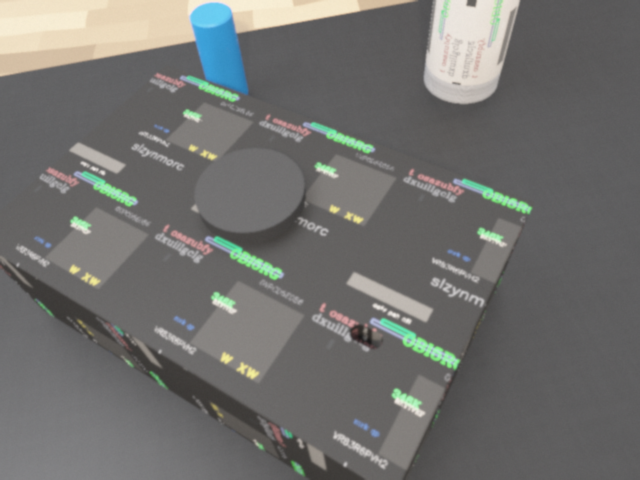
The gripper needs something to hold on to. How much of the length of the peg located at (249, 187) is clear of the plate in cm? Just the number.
0.7
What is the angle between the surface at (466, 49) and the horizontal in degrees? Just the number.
90
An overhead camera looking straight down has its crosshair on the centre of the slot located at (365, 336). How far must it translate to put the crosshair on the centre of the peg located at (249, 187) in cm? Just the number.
8.1
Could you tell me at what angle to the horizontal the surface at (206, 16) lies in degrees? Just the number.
0
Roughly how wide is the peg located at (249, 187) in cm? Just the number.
4.7
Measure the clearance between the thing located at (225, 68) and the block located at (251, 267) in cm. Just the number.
4.5
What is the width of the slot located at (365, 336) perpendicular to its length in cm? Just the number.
0.7
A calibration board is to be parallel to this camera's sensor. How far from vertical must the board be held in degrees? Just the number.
55
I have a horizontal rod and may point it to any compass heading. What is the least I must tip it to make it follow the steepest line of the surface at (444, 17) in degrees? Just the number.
90
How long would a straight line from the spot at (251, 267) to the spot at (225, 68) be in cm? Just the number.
18.3
